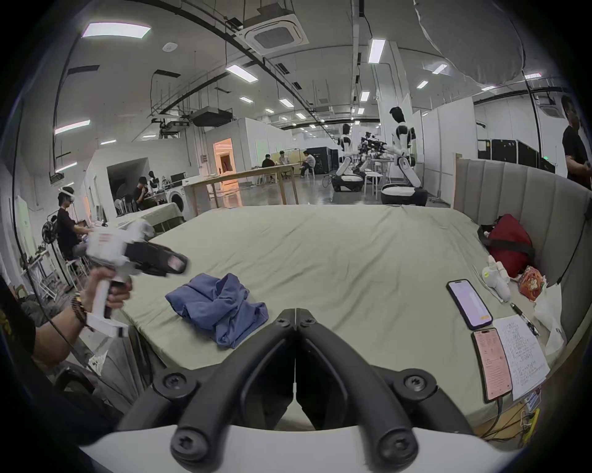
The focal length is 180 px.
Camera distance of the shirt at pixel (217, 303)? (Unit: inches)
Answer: That's 12.4 in.
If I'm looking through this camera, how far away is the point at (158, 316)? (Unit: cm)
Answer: Roughly 34.1 cm from the viewpoint.
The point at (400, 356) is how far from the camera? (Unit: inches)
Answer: Close to 8.6 in.
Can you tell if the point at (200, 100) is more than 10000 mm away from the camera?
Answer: no
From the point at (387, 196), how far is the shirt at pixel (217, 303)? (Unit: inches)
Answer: They're about 100.2 in apart.
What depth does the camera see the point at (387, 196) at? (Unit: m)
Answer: Looks like 2.266 m.
